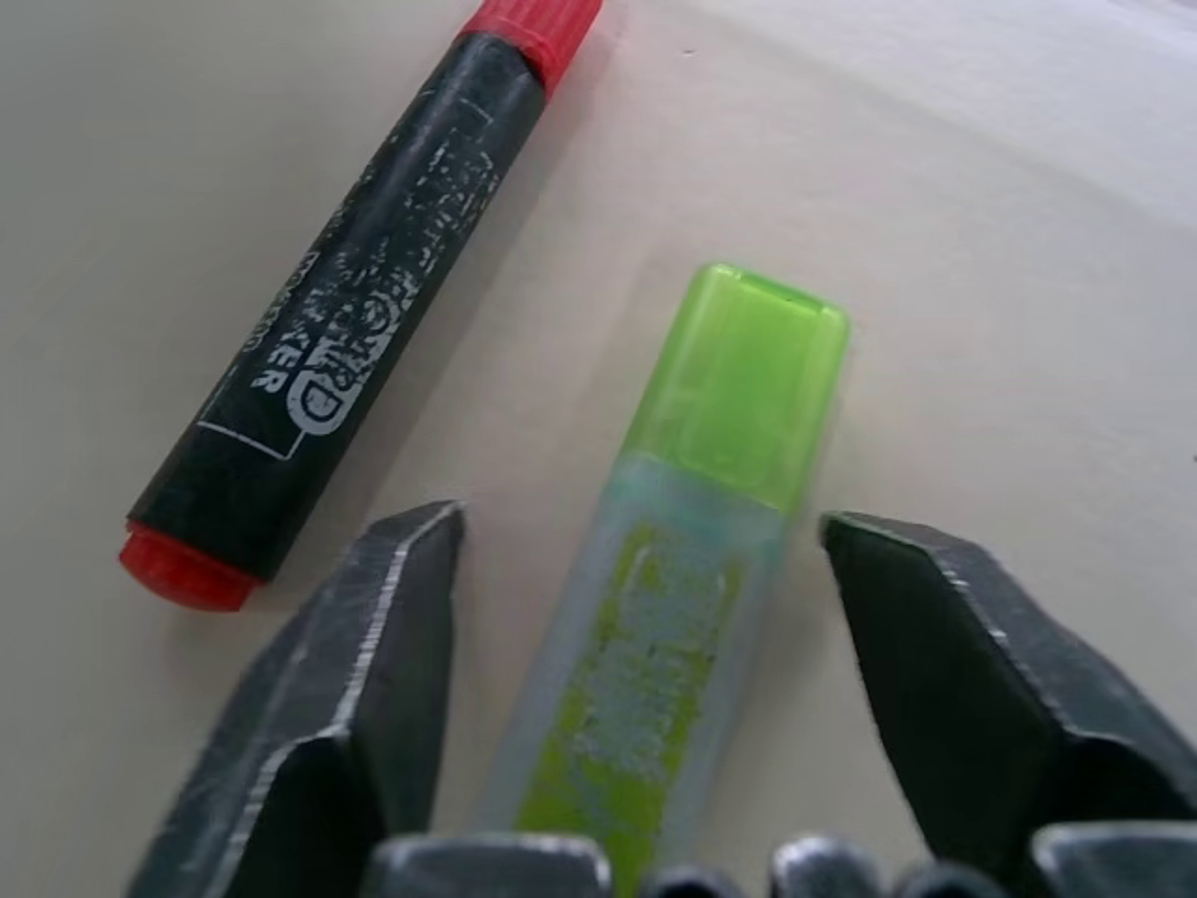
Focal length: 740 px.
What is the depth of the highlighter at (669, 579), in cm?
9.7
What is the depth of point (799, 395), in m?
0.105
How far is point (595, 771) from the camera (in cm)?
8.7
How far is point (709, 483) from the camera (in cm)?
9.9
